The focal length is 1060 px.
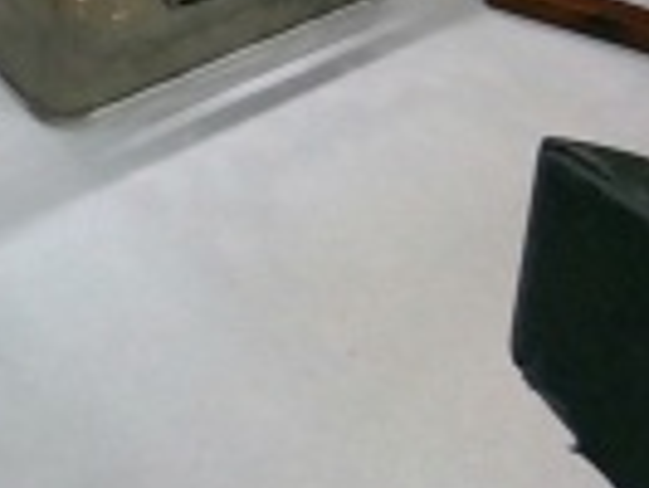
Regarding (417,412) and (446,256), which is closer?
(417,412)

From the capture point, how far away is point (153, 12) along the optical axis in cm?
28.9

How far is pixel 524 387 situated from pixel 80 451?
10.9cm

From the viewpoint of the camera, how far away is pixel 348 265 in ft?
0.952

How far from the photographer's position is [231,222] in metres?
0.289

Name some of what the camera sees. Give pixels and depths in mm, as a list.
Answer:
- fork (602, 21): 388 mm

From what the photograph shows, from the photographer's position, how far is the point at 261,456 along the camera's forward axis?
9.59 inches

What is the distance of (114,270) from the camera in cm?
26.7

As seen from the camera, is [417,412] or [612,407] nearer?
[612,407]

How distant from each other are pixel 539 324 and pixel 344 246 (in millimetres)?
190

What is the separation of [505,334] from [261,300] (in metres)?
0.061

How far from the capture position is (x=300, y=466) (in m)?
0.245

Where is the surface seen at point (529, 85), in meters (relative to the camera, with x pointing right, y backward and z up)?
(0.063, -0.364, 0.052)

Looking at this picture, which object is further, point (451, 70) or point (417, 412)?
point (451, 70)

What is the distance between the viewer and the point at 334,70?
345mm

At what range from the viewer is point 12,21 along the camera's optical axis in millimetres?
283

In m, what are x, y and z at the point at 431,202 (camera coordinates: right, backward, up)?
(0.028, -0.315, 0.012)
